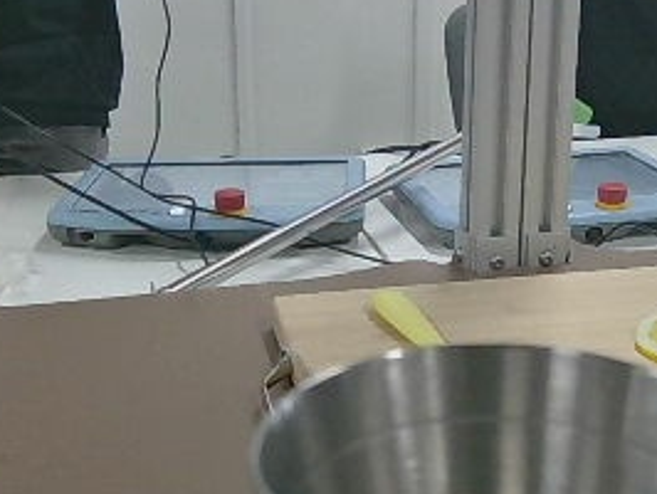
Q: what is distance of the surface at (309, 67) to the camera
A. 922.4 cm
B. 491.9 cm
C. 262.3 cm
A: C. 262.3 cm
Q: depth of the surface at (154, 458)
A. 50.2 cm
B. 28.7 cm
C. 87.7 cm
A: A. 50.2 cm
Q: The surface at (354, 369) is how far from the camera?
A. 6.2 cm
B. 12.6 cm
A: B. 12.6 cm
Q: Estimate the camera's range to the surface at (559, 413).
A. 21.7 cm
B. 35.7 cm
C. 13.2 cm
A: C. 13.2 cm
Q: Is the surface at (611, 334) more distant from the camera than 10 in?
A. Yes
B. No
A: A. Yes
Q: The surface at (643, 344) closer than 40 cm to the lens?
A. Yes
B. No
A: B. No
